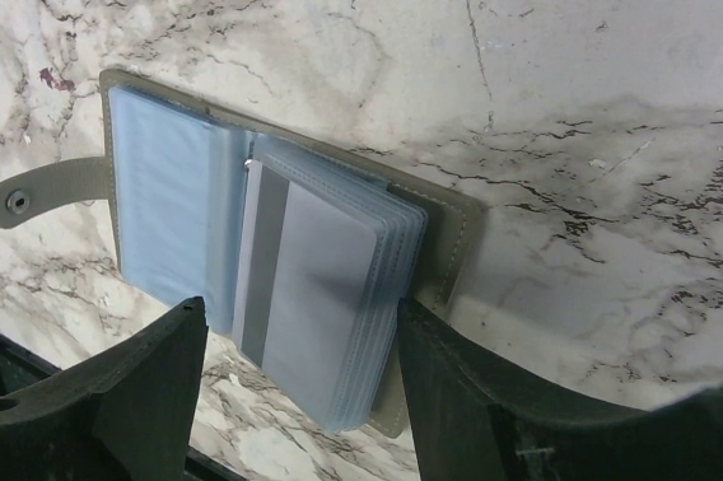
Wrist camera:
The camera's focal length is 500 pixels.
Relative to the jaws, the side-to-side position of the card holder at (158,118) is 53 millimetres to the left.
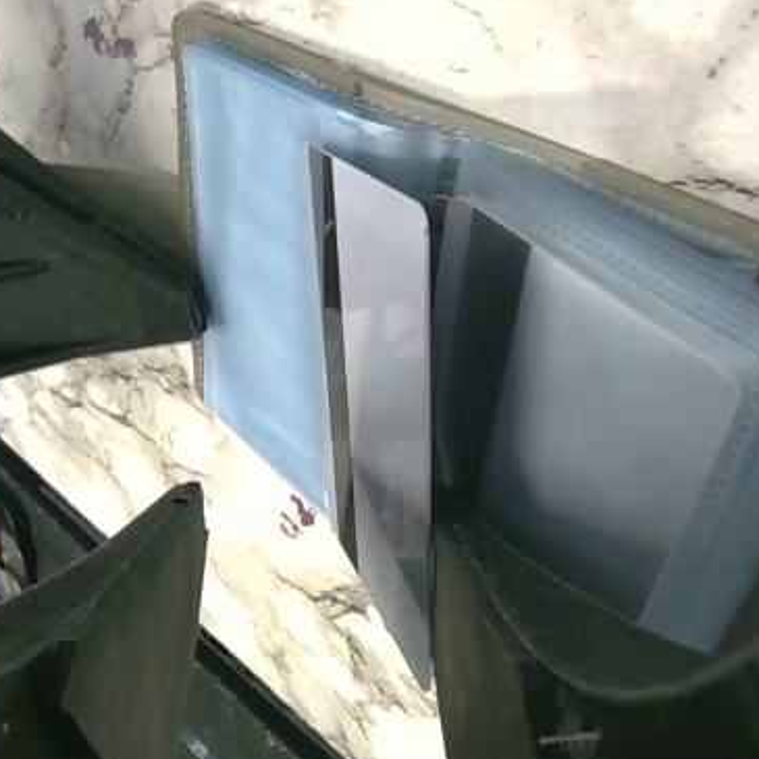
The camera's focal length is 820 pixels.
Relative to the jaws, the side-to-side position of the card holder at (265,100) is 8 millimetres to the left.
